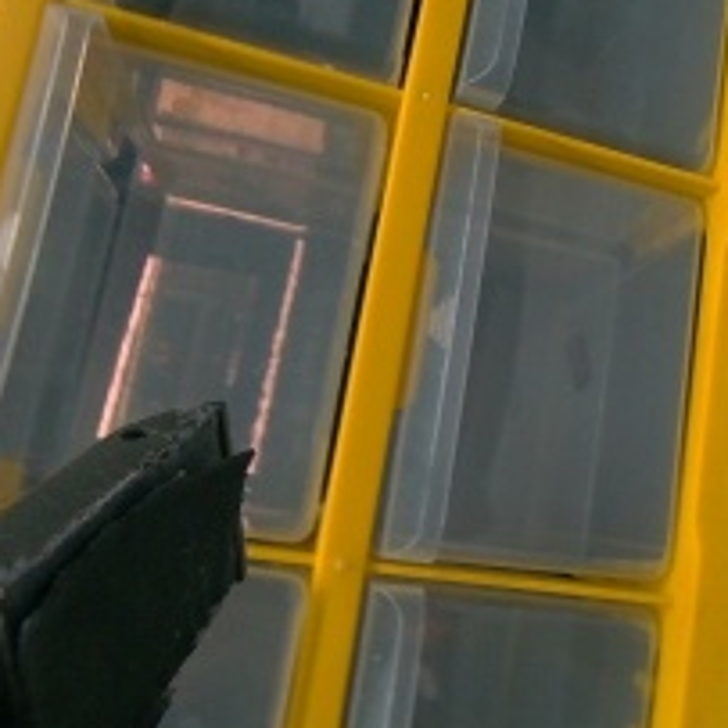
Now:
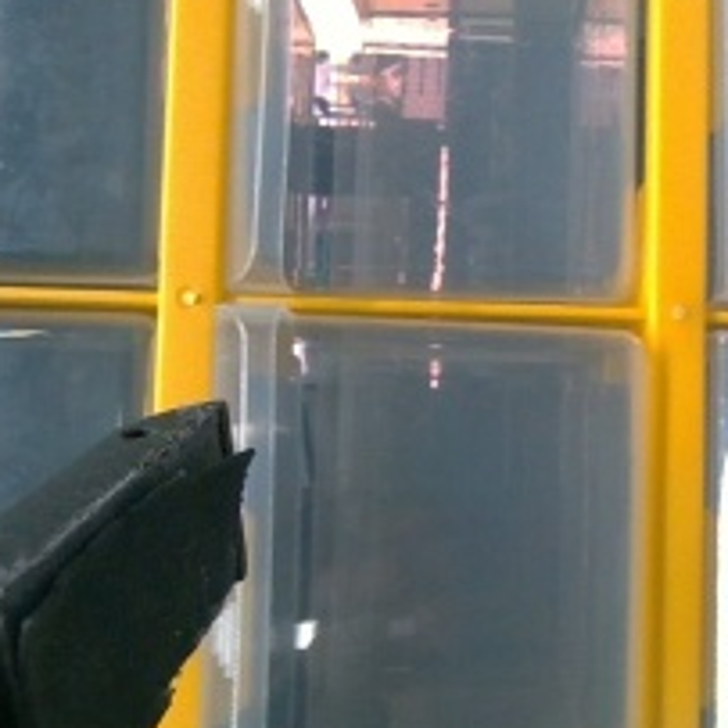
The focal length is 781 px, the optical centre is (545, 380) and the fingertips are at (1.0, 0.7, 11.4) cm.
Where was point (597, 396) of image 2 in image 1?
[257, 630]
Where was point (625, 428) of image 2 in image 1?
[278, 661]
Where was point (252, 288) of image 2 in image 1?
out of view
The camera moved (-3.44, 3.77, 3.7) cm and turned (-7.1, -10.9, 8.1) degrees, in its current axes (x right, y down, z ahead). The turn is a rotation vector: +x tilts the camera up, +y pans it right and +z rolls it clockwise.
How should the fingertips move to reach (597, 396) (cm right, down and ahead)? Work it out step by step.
Same point in image 1: (257, 630)
Lens distortion: small
Without the rotation = (257, 630) rotated by (7.1, 10.9, -8.1) degrees = (451, 543)
Parallax in y = 543 - 396 = 147 px
Pixels from centre = 543 - 380 = 163 px
Depth = (focal length * move down - pixels from centre * move ahead) / parallax = (781 * 3.77 - 163 * 3.7) / 147 = (2944.37 - 603.1) / 147 = 2341.27 / 147 = 15.9 cm
Right of the camera = (x - centre x) * depth / focal length = (597 - 545) * 15.9 / 781 = 1.1 cm
Down from the camera = (y - centre y) * depth / focal length = (396 - 380) * 15.9 / 781 = 0.3 cm
From the fingertips = (right, down, depth) - fingertips = (1.1, 0.3, 15.9) - (1.0, 0.7, 11.4) = (0.1, -0.4, 4.5) cm
Between the fingers? no
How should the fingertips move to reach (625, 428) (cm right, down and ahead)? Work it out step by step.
Same point in image 1: (278, 661)
Lens distortion: small
Without the rotation = (278, 661) rotated by (7.1, 10.9, -8.1) degrees = (474, 569)
Parallax in x = 474 - 625 = -151 px
Pixels from centre = 474 - 545 = -71 px
Depth = (focal length * move right - pixels from centre * move ahead) / parallax = (781 * (-3.44) - (-71) * 3.7) / (-151) = (-2686.64 - (-262.7)) / (-151) = -2423.94 / (-151) = 16.1 cm
Right of the camera = (x - centre x) * depth / focal length = (625 - 545) * 16.1 / 781 = 1.6 cm
Down from the camera = (y - centre y) * depth / focal length = (428 - 380) * 16.1 / 781 = 1.0 cm
From the fingertips = (right, down, depth) - fingertips = (1.6, 1.0, 16.1) - (1.0, 0.7, 11.4) = (0.6, 0.3, 4.7) cm
Between the fingers? no
